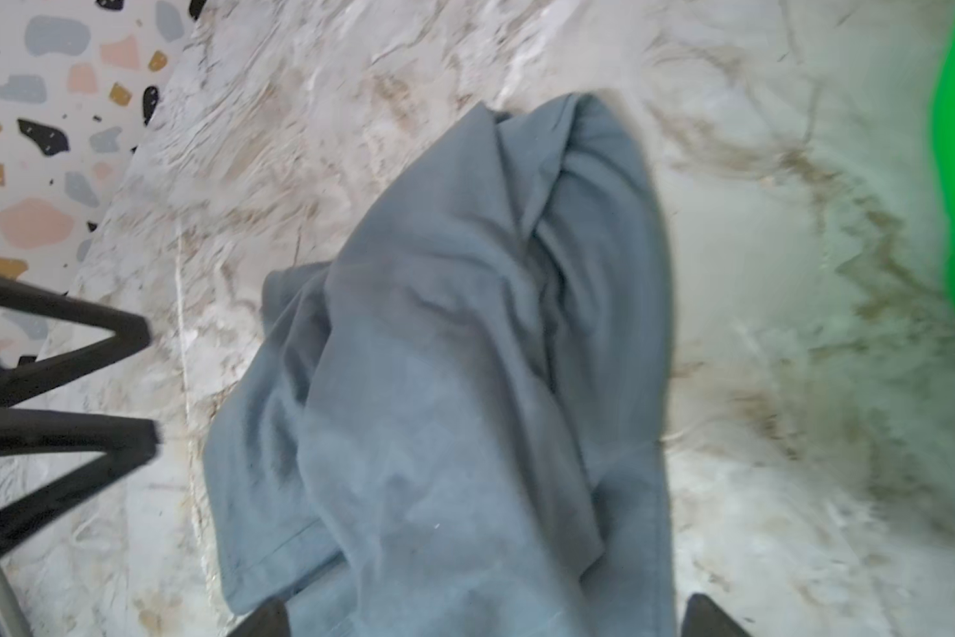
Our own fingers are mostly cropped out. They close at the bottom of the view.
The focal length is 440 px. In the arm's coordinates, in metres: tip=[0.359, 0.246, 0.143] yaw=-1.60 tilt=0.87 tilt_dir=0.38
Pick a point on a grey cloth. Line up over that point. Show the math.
Grey cloth: at (433, 466)
Spot straight below the gripper: (590, 566)
Error right in the picture: about -0.055 m
Error up in the picture: about 0.039 m
Picture right, in the arm's axes = (cos(yaw), sin(yaw)) = (cos(-1.60), sin(-1.60)) = (-0.029, -1.000)
Picture up, in the arm's axes = (-sin(yaw), cos(yaw)) = (1.000, -0.029)
Move = error right * picture right + error up * picture up = -0.055 * (-0.029, -1.000) + 0.039 * (1.000, -0.029) = (0.041, 0.054) m
Goal = tip + move = (0.359, 0.246) + (0.041, 0.054) = (0.400, 0.300) m
Length of the move = sqrt(0.041^2 + 0.054^2) = 0.068 m
Lined up already (within 0.02 m)? 0.068 >= 0.02, so no
